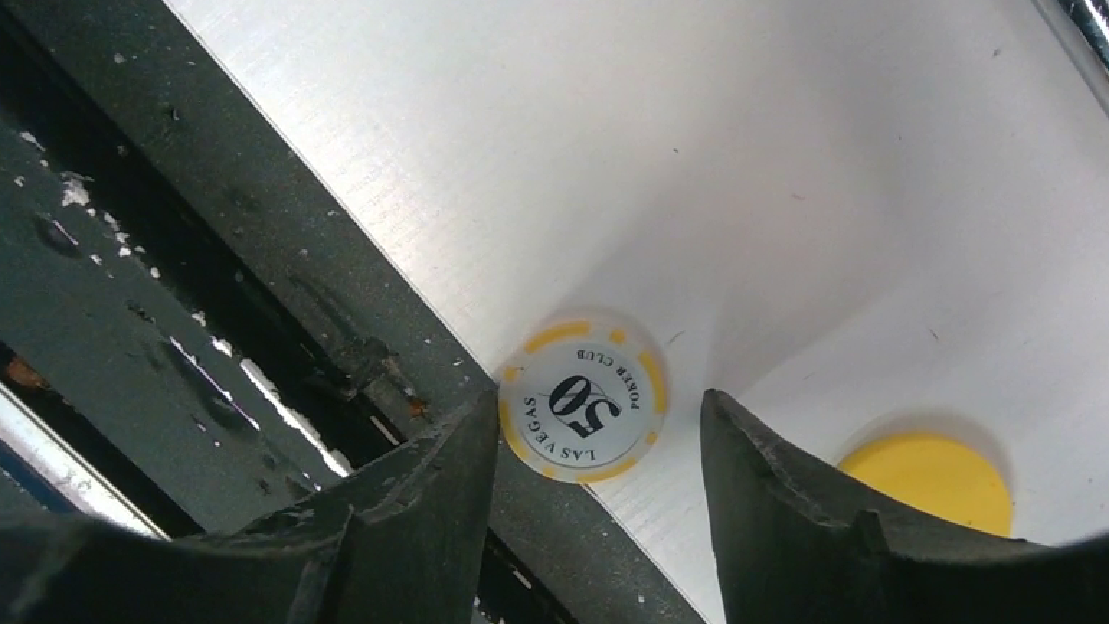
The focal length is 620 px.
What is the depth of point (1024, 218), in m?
0.144
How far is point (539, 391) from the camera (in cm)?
14.5
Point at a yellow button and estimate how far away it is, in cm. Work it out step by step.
Location: (921, 467)
Edges: (865, 444), (1011, 506)
Apparent size = √((1011 − 865)² + (506 − 444)²) = 159 px
Physical size ≈ 4.1 cm
Depth = focal length × physical size / apparent size = 620 × 4.1 / 159 = 16.0 cm
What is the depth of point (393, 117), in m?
0.135
